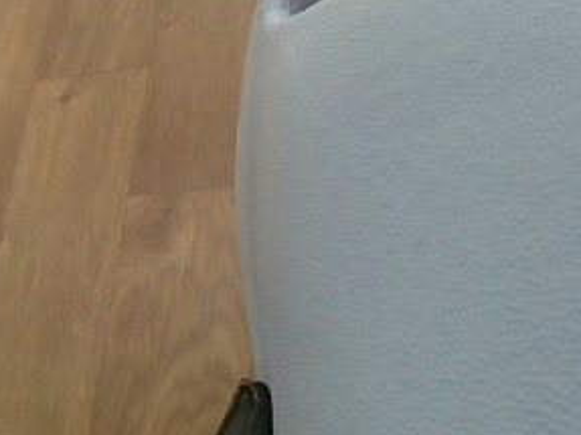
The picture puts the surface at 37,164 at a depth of 62.6 centimetres.
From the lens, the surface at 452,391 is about 6.5 centimetres away.
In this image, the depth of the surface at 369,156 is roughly 7.3 centimetres.
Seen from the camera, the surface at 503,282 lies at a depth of 6.4 centimetres.
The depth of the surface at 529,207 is 6.4 centimetres.
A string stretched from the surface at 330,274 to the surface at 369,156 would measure 1.1 centimetres.
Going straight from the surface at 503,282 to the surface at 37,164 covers 60.4 centimetres.
